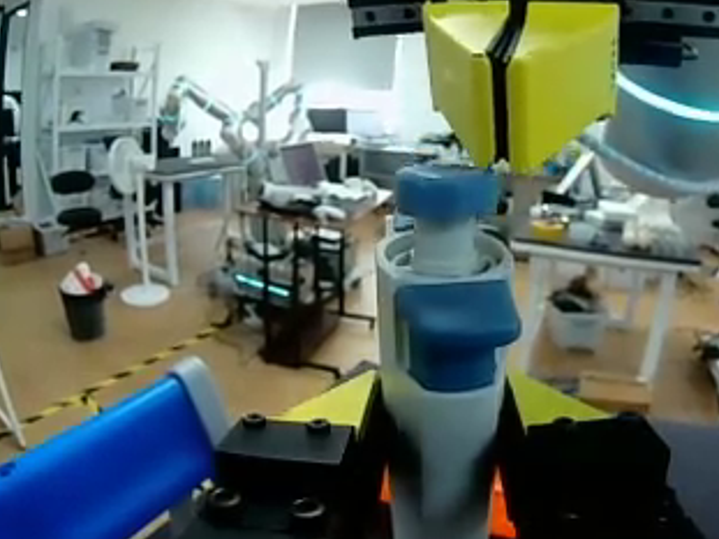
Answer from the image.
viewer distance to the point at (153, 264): 3.40 m.
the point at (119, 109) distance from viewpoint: 4.27 m.
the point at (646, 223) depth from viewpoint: 1.64 m.
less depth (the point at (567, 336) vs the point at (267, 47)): The point at (567, 336).
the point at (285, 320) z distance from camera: 2.59 m.
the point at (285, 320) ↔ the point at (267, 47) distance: 4.75 m.
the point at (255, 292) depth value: 2.79 m.
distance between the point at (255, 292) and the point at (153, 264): 1.11 m.
